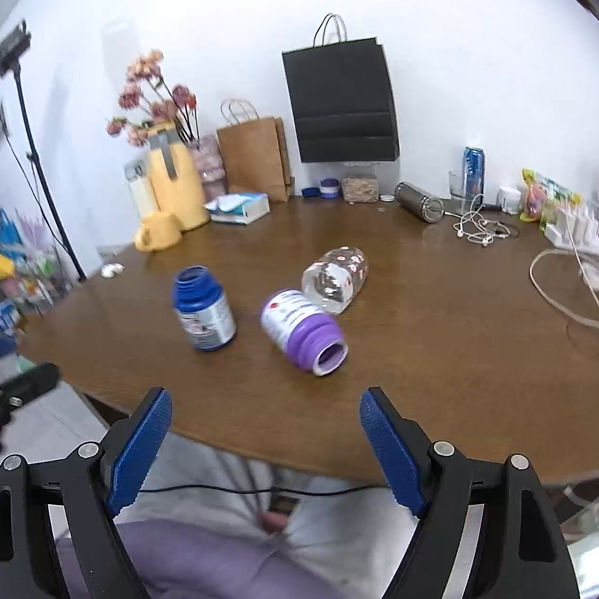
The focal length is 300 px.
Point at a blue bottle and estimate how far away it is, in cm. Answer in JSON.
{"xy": [199, 301], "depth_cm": 33.2}
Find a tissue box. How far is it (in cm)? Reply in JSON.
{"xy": [242, 208], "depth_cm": 69.4}
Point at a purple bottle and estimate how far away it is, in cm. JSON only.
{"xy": [308, 336], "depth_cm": 28.3}
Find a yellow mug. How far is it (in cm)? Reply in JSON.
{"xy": [160, 230], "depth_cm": 68.2}
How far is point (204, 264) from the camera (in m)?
0.58
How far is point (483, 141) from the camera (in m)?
0.55
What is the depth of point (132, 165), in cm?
64.4
